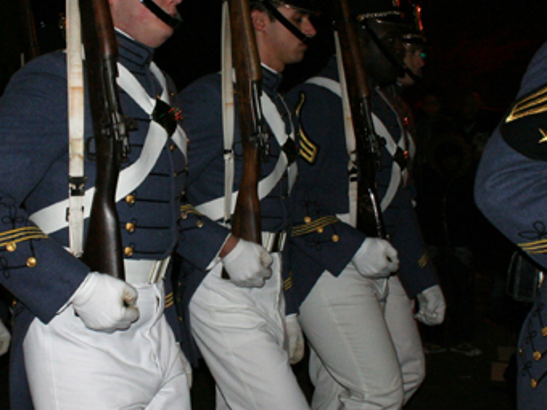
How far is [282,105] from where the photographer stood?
3909 mm

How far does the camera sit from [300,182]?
4.20 m

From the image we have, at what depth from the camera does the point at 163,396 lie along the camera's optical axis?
8.56ft

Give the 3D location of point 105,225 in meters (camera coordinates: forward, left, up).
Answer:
(2.49, 0.48, -0.06)

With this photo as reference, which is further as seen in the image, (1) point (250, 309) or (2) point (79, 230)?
(1) point (250, 309)

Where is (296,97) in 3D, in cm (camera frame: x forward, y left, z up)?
(426, -11, 52)

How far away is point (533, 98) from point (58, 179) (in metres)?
1.35

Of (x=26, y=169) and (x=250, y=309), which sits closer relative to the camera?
(x=26, y=169)

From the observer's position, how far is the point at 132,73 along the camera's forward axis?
111 inches

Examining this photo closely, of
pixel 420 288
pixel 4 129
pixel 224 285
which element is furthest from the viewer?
pixel 420 288

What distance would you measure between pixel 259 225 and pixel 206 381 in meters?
3.59

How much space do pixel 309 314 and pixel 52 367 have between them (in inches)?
69.8

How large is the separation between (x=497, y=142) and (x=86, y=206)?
1.17 m

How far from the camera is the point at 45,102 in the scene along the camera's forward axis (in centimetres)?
251

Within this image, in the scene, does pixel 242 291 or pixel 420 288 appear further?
pixel 420 288

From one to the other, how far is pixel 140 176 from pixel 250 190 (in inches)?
36.9

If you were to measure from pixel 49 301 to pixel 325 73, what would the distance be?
2546mm

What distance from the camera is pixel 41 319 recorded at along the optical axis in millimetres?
2339

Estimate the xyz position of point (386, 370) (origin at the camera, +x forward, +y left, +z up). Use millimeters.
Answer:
(3923, -489, -720)

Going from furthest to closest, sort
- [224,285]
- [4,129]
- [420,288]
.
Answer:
[420,288]
[224,285]
[4,129]

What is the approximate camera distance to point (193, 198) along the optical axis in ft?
12.0

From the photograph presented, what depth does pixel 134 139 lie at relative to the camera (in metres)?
2.66

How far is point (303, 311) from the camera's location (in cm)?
403
